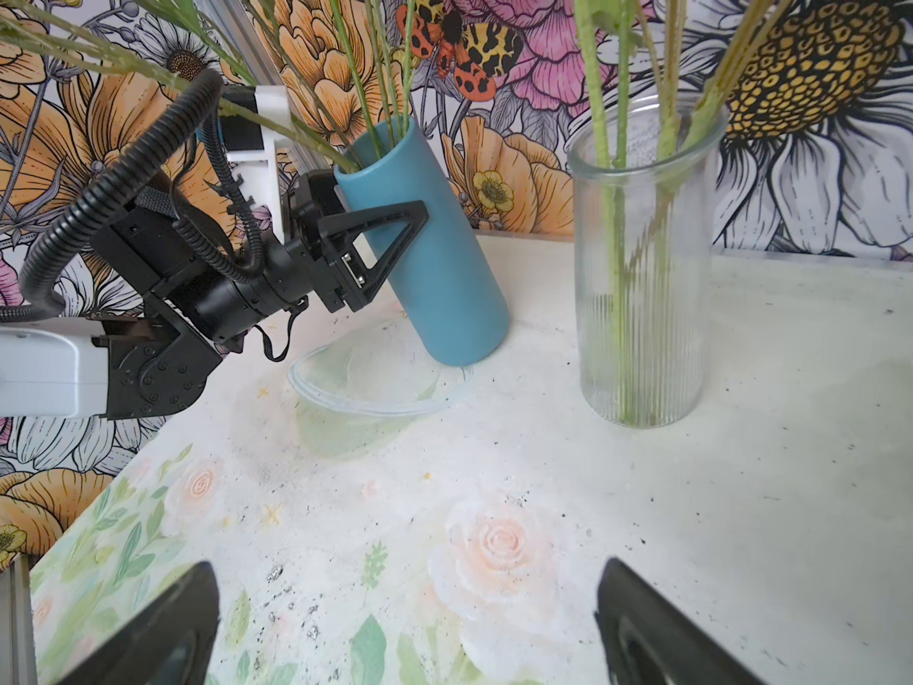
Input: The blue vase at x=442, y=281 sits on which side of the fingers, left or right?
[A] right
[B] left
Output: [A]
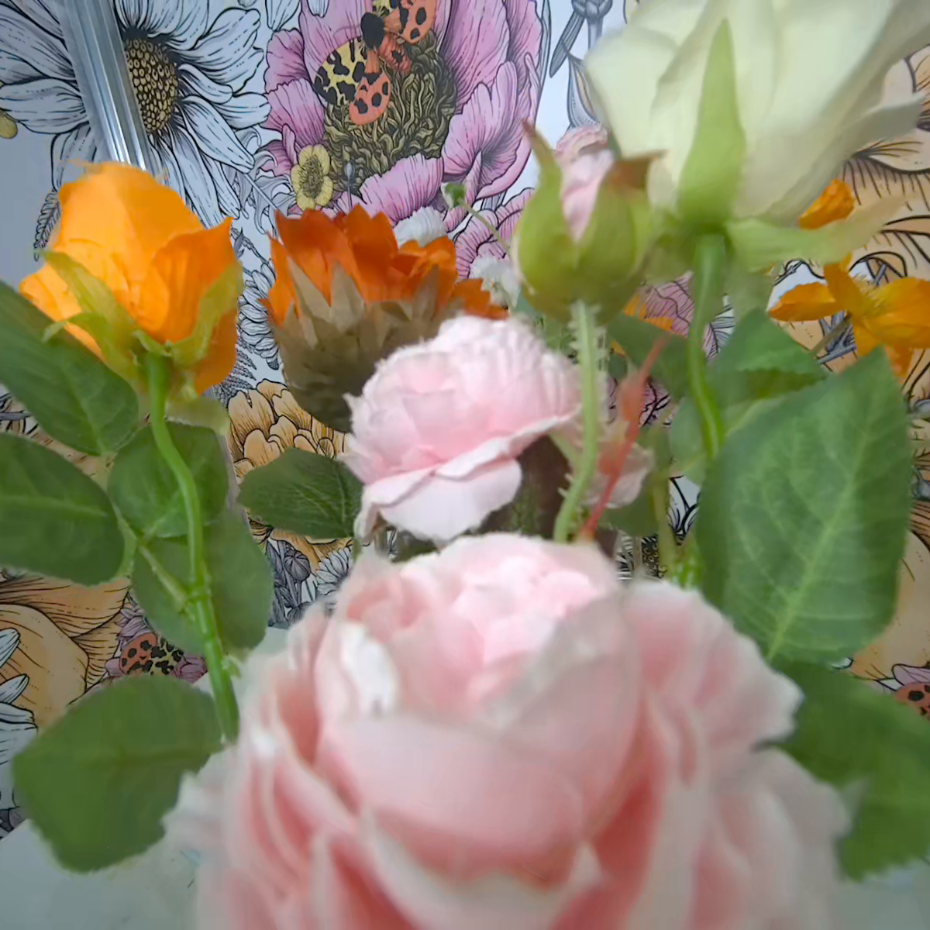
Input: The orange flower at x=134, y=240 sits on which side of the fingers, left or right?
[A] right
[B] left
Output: [B]
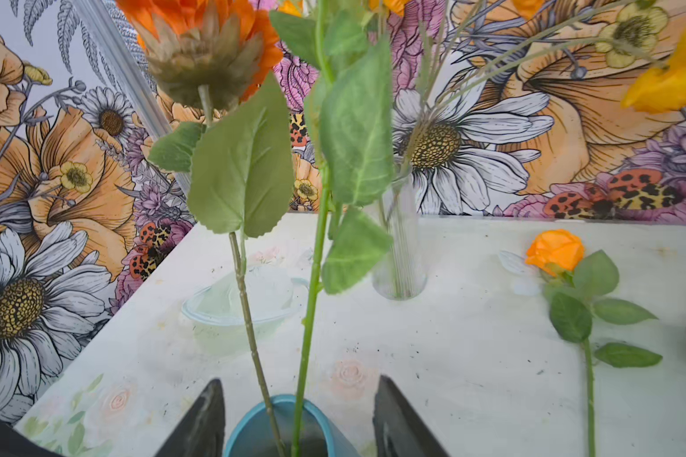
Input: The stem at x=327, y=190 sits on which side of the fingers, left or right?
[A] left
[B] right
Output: [B]
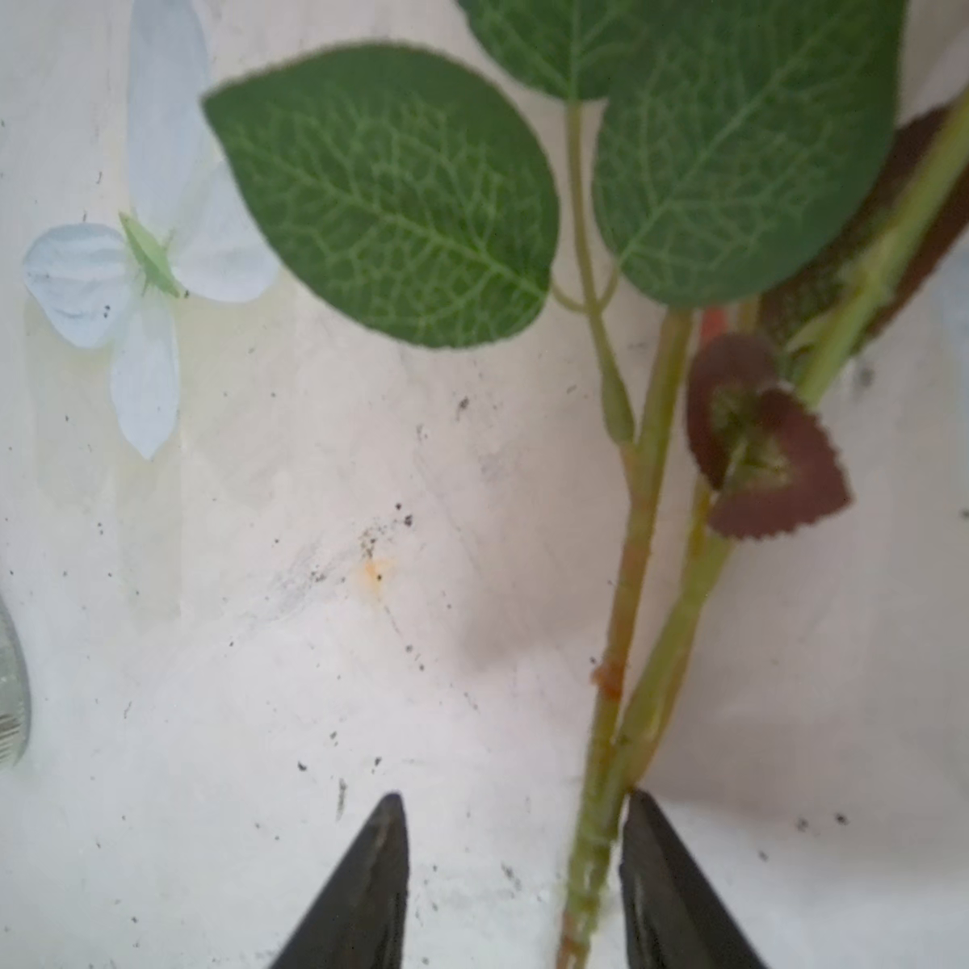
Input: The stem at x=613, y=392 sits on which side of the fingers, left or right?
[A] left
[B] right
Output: [B]
